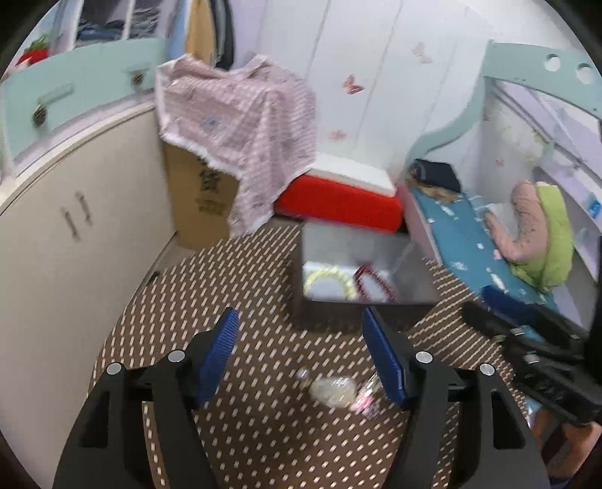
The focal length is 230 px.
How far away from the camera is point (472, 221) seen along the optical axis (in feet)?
3.86

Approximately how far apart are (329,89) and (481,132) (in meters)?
1.10

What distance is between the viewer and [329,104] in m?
1.23

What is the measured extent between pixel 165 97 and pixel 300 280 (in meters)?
0.89

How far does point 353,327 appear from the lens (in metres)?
0.23

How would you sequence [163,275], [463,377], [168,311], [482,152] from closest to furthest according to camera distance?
1. [463,377]
2. [168,311]
3. [163,275]
4. [482,152]

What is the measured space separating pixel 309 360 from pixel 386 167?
1.55 meters

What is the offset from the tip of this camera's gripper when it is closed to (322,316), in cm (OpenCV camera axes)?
(1.9, 2.3, 7.4)

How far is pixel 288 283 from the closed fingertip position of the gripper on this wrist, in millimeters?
141

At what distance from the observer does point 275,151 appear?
2.708 ft

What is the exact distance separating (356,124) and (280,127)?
0.75 metres

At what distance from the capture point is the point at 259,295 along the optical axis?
251 mm

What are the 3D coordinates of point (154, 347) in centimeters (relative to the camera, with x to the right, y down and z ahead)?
(-14.4, 9.2, 17.9)

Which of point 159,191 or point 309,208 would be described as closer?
point 159,191

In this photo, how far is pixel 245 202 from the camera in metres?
0.74

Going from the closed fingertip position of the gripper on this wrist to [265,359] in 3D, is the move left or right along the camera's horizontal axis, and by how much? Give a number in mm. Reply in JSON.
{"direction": "left", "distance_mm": 34}

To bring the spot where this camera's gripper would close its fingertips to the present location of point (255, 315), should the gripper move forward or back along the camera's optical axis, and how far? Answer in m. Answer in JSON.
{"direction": "forward", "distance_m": 0.102}

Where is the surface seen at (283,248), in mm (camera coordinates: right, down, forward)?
(-24, -6, 310)

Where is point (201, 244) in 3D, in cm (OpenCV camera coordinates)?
(-52.3, -3.9, 114.0)

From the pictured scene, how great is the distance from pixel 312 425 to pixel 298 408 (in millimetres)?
21

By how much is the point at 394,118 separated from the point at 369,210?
0.64 m

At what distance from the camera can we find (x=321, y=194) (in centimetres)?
128.8

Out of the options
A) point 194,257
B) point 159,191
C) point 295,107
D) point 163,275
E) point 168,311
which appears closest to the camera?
point 168,311

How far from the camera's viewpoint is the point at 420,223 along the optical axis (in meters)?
1.11

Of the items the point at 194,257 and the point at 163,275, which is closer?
the point at 163,275

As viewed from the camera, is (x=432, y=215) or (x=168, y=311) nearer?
(x=168, y=311)

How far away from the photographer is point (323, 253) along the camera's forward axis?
27.9cm
